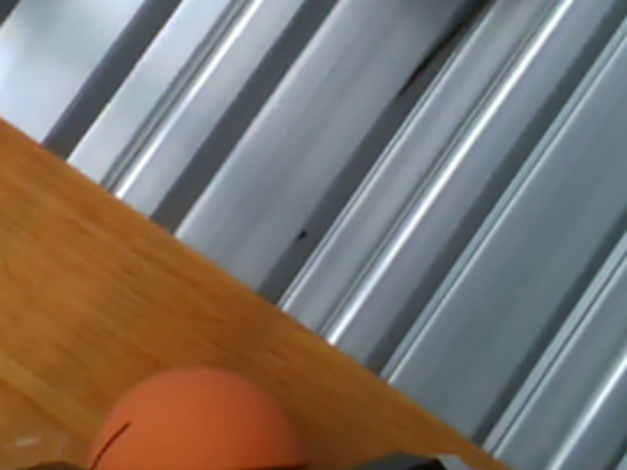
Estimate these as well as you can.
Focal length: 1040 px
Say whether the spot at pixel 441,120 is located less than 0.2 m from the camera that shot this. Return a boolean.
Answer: false
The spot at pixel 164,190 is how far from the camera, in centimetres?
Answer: approx. 31.5 cm
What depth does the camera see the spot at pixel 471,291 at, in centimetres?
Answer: approx. 33.1 cm
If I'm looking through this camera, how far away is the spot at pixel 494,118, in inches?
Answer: approx. 13.0 in
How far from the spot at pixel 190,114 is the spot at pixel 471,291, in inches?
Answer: approx. 4.1 in
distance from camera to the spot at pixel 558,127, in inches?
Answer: approx. 13.1 in
